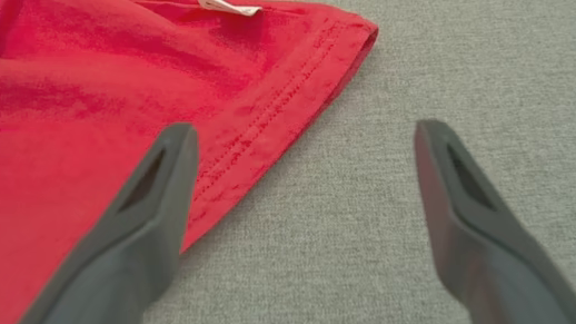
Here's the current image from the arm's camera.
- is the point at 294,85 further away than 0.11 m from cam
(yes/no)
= yes
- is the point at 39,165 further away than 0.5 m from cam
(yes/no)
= no
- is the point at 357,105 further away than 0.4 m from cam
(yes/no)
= no
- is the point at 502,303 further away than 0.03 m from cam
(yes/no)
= yes
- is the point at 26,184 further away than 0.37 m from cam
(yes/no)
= no
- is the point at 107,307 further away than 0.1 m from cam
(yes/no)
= no
